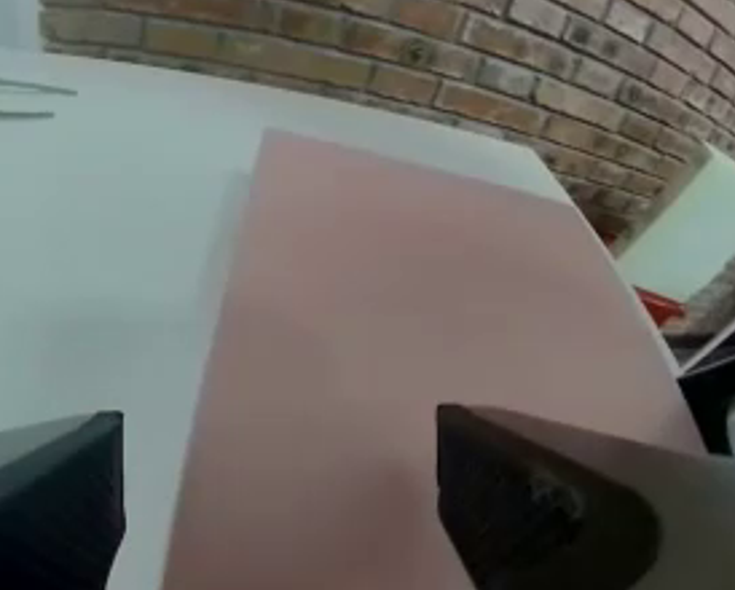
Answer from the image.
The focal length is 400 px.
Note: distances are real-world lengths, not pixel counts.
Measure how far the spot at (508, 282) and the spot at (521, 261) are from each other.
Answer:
1.0 centimetres.
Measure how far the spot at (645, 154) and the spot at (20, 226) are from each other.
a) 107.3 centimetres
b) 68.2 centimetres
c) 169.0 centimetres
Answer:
a
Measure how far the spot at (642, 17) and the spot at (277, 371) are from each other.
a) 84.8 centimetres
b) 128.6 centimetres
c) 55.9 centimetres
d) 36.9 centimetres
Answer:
a
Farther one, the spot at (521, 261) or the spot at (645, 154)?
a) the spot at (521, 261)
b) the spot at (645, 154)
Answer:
b
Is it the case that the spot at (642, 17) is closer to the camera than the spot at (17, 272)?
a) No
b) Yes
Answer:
a
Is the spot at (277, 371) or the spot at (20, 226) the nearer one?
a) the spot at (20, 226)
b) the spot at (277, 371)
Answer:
b
